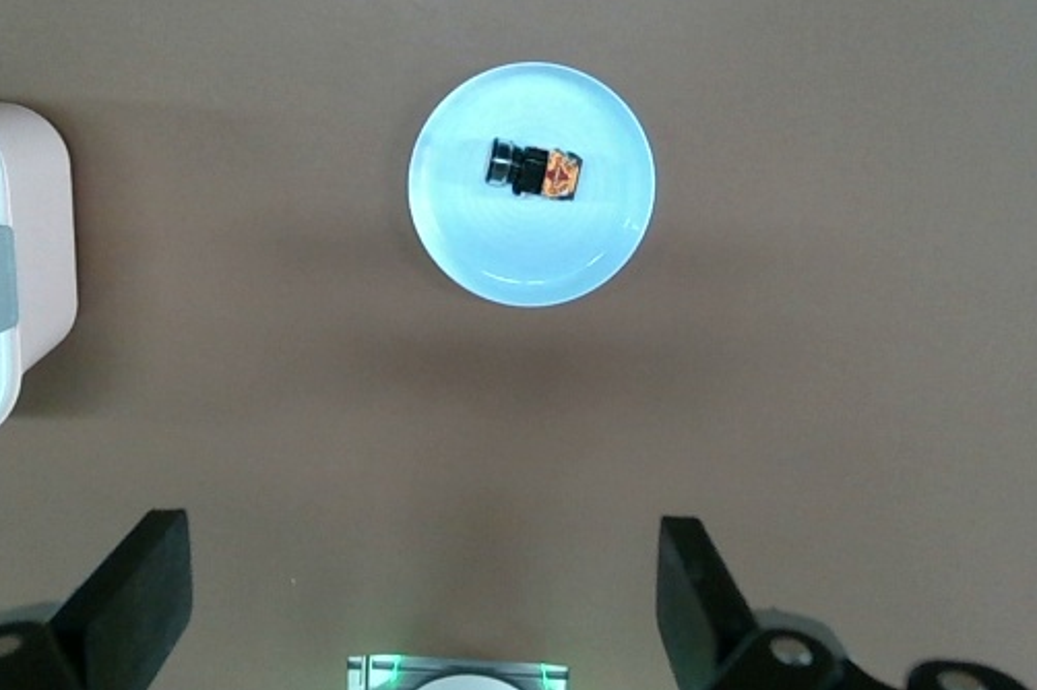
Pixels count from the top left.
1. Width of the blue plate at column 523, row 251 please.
0.184 m
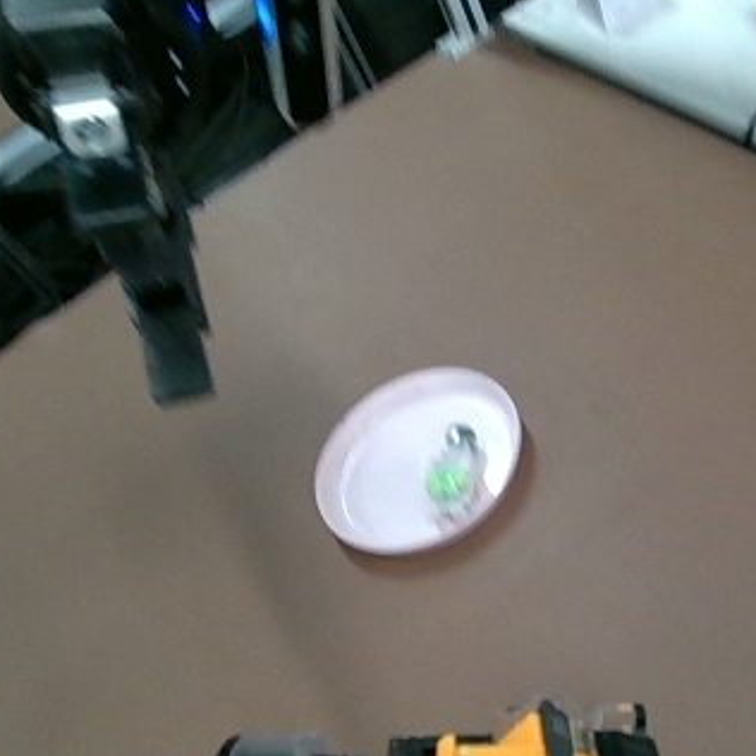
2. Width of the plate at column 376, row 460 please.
0.186 m
